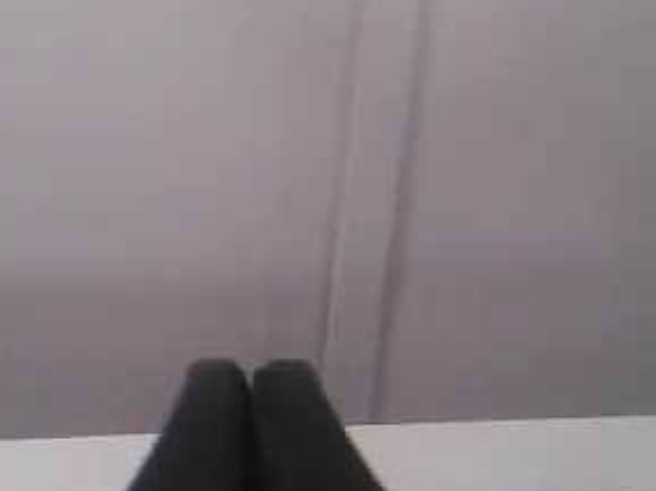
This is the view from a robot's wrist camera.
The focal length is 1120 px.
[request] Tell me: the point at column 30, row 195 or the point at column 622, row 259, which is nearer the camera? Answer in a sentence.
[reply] The point at column 30, row 195 is in front.
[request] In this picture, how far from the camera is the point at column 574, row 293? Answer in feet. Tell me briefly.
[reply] Estimated at 4 feet.
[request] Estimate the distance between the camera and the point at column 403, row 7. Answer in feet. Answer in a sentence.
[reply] The point at column 403, row 7 sits about 3 feet away.
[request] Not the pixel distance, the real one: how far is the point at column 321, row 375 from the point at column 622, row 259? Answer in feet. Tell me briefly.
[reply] approx 1 foot
